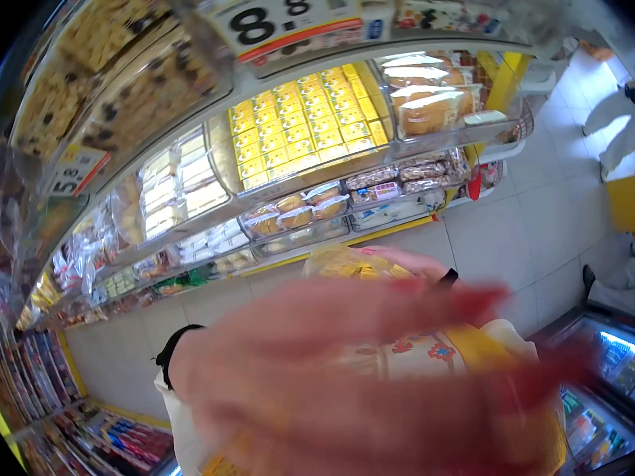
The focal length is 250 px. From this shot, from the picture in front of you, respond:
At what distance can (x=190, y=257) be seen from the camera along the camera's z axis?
60.0 cm

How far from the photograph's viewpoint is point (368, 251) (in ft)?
1.376

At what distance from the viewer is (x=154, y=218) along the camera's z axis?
37.7 centimetres

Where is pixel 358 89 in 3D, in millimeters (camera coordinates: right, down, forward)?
(60, -229, 321)

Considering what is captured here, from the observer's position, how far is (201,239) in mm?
599

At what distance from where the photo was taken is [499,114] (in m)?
0.285

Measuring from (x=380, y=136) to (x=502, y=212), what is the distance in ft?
4.369

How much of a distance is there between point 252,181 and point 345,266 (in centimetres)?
19.6

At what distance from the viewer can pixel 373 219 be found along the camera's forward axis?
0.789m

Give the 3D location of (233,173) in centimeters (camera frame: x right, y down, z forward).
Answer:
(-13.1, -10.1, 35.7)

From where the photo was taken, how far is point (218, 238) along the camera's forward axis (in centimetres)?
58.6

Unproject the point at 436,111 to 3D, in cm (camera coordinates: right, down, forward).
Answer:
(14.7, -16.1, 24.9)

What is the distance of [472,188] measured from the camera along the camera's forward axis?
662mm

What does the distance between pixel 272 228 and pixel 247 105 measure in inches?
11.07

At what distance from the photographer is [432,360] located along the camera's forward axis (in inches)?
8.23
